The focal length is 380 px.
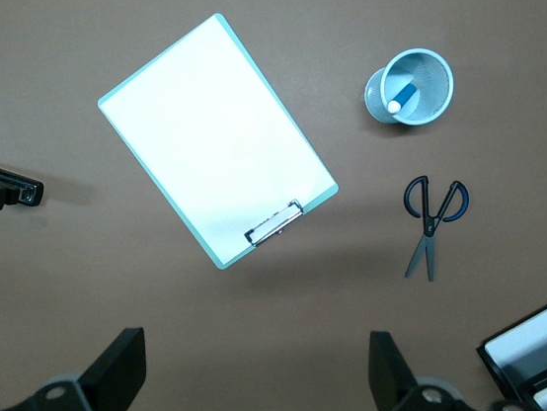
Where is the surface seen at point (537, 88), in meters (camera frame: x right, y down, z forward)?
(0.386, -0.171, 0.539)

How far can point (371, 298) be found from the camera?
23.38 inches

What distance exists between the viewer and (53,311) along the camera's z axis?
611mm

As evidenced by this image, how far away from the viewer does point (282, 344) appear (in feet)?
2.00

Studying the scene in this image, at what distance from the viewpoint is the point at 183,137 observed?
22.18 inches

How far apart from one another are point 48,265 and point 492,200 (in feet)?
2.26

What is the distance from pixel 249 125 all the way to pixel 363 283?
0.30 m

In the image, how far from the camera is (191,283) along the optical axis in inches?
23.55

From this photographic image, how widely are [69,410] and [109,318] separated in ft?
1.85

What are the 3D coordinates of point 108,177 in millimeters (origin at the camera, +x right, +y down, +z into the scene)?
(-247, -42, 577)

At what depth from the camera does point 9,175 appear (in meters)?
0.57

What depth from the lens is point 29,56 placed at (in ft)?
1.82

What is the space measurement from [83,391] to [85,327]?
57.2 centimetres

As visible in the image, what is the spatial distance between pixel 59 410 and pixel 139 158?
506mm

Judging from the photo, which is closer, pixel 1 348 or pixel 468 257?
pixel 468 257

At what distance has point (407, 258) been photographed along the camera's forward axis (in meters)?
0.58

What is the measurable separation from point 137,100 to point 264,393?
19.59 inches

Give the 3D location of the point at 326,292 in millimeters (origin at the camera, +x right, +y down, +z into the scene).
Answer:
(82, 136, 594)

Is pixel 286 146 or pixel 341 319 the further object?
pixel 341 319

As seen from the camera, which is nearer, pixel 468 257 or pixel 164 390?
pixel 468 257

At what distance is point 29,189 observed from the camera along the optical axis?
1.861 ft
